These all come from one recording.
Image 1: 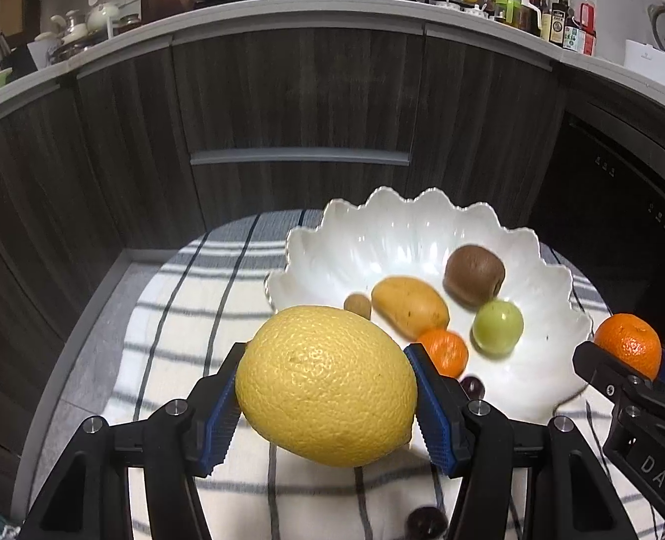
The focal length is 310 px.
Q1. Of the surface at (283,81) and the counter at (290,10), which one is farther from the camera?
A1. the surface at (283,81)

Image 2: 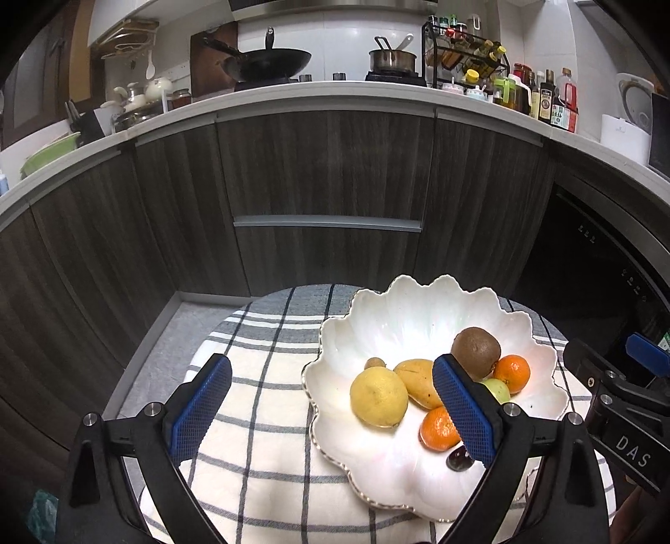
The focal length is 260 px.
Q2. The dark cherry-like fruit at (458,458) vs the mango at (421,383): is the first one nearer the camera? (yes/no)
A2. yes

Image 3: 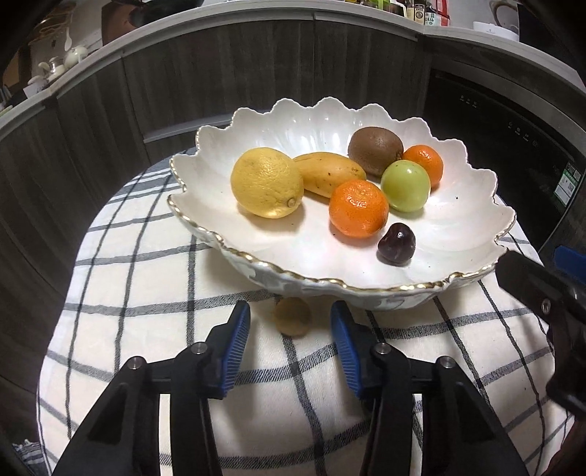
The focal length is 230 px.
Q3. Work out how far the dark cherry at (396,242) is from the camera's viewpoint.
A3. roughly 14.3 centimetres

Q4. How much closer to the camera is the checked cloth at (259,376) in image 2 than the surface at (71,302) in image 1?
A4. 40.2 centimetres

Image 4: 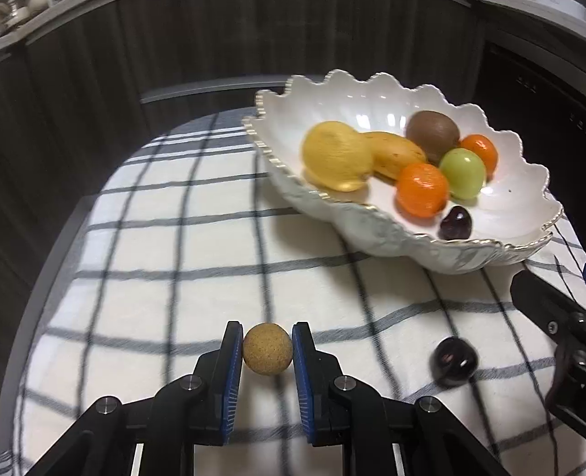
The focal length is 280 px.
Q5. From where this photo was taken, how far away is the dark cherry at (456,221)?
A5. roughly 18.9 centimetres

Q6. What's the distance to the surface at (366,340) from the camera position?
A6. roughly 15.7 centimetres

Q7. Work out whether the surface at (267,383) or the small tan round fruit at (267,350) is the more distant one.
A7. the surface at (267,383)

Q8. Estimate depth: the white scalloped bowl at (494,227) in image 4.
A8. roughly 21.0 centimetres

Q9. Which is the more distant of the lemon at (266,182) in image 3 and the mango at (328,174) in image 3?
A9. the mango

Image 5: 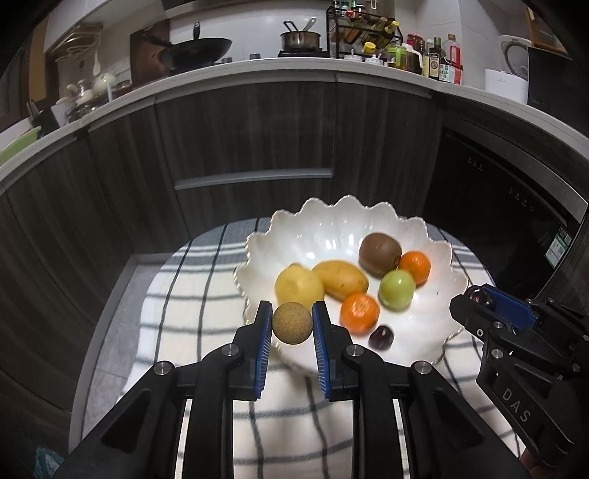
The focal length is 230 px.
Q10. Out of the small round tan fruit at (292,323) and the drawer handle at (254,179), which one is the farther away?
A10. the drawer handle

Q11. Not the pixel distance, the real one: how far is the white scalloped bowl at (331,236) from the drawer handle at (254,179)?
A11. roughly 50.0 centimetres

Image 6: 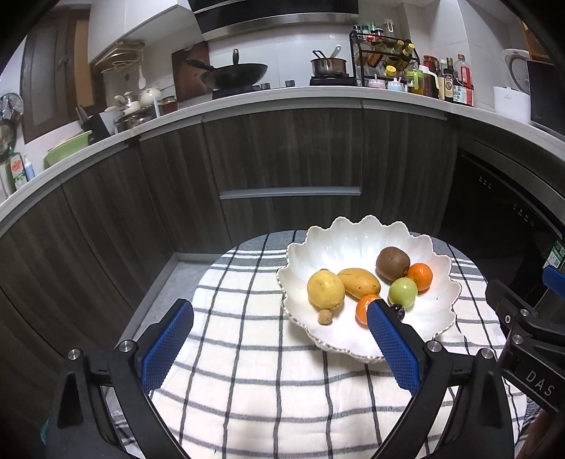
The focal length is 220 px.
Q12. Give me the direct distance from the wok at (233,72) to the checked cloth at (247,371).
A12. roughly 105.1 centimetres

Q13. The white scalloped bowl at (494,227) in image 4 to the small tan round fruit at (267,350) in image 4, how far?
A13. roughly 22.8 centimetres

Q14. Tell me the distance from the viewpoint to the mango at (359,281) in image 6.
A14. roughly 31.5 centimetres

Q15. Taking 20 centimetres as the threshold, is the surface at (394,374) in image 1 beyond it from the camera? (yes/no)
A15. no

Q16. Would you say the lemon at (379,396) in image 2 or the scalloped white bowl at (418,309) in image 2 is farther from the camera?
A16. the scalloped white bowl

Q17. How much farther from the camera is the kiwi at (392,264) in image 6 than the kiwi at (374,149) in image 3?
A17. 12.2 centimetres

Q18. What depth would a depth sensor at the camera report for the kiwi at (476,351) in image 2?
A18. roughly 25.0 centimetres

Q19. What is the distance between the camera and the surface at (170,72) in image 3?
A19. roughly 45.8 centimetres

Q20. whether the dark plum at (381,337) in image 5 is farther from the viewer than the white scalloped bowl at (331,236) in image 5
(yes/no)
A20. no

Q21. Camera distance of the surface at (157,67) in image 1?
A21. roughly 55.5 centimetres

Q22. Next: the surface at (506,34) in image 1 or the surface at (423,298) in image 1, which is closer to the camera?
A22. the surface at (423,298) in image 1

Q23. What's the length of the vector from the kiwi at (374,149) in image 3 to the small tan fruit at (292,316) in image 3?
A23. roughly 18.0 centimetres

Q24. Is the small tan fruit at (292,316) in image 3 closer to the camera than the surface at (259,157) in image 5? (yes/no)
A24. yes

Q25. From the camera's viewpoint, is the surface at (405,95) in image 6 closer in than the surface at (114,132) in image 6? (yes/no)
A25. yes

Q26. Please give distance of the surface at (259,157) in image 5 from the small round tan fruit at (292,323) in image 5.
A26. roughly 71.3 centimetres

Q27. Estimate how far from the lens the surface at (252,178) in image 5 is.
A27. roughly 76.1 centimetres

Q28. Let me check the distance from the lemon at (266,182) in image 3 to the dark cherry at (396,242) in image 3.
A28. roughly 9.9 centimetres

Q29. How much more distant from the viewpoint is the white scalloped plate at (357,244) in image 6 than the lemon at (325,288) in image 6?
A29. roughly 11.1 centimetres

